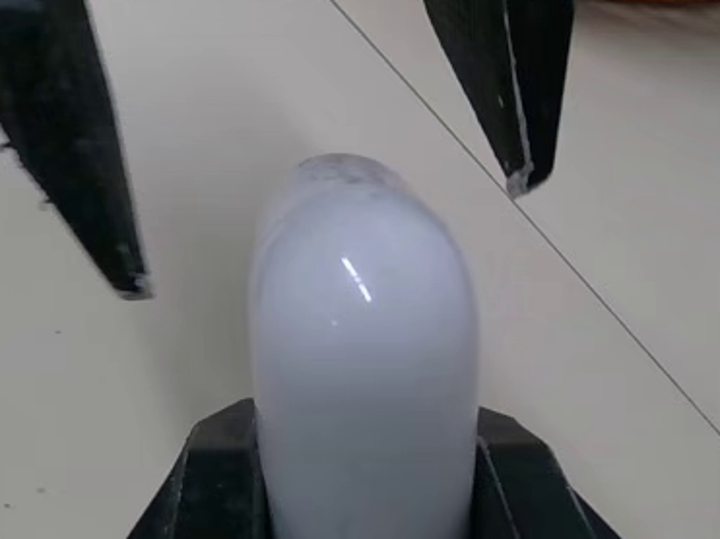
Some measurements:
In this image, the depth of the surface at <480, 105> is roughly 9.8 cm.
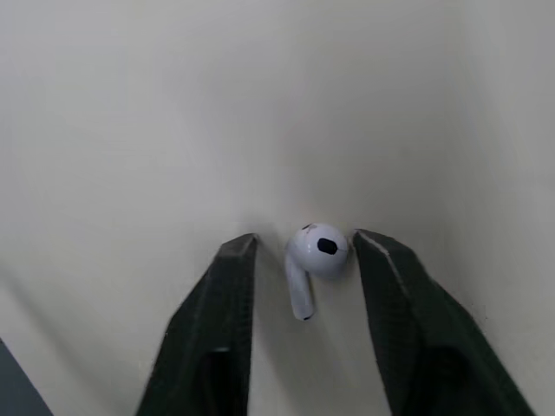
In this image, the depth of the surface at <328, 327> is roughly 10.5 cm.
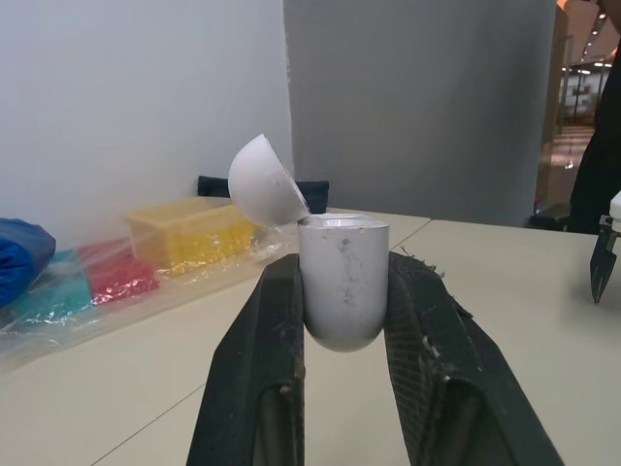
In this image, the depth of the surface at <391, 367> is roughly 8.1 cm.
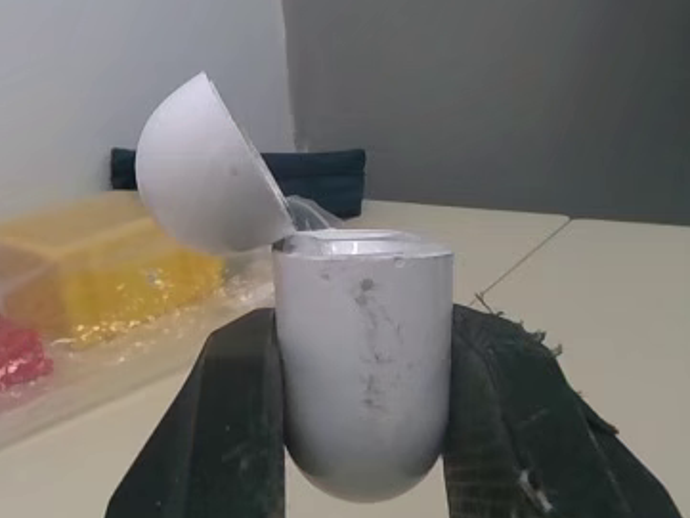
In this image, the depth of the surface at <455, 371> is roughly 8.4 cm.
